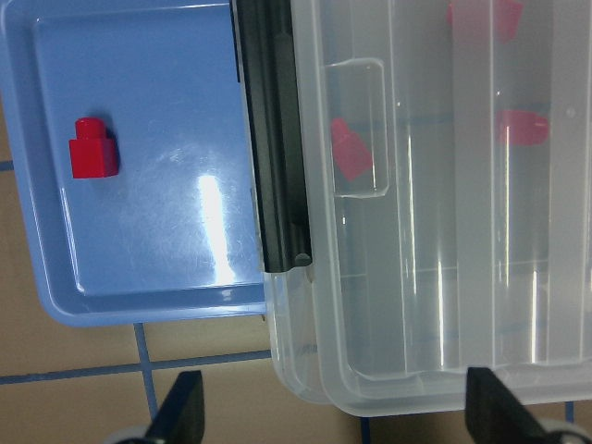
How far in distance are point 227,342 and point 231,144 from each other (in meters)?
0.22

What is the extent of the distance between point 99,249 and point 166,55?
21.1 cm

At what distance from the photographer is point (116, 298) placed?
46.0 centimetres

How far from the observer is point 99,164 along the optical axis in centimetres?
41.0

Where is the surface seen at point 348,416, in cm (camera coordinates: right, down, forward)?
(5.6, 22.7, 49.6)

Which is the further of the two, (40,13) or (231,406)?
(231,406)

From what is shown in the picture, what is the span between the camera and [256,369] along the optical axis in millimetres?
483

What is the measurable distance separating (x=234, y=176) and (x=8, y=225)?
9.58 inches

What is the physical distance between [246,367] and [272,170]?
11.46 inches

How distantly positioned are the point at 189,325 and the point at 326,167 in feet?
0.92

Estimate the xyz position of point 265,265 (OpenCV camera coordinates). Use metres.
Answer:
(-0.023, 0.029, 0.286)

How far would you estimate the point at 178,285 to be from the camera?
1.519ft

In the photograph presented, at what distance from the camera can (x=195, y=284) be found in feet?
1.52

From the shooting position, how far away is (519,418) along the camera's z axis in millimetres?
112

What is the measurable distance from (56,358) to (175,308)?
15.8 centimetres

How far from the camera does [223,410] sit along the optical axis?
1.618 feet

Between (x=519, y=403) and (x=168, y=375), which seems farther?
(x=168, y=375)

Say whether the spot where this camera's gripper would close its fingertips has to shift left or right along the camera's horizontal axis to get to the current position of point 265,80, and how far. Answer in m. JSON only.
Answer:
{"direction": "left", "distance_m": 0.033}

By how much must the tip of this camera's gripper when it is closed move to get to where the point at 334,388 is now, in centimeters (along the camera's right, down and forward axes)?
(1.2, 6.0, 14.0)

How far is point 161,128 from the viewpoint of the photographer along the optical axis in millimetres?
432

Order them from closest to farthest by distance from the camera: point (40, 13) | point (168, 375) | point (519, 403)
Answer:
1. point (519, 403)
2. point (40, 13)
3. point (168, 375)

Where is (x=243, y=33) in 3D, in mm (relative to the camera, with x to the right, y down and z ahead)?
(-34, -113, 257)

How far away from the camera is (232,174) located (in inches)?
17.38

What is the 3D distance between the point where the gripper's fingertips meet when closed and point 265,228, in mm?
136

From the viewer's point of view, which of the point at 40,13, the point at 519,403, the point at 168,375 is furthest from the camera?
the point at 168,375

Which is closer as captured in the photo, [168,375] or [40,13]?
[40,13]

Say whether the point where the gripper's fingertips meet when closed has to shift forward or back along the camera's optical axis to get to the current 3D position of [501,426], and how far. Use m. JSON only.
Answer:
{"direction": "back", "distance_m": 0.042}
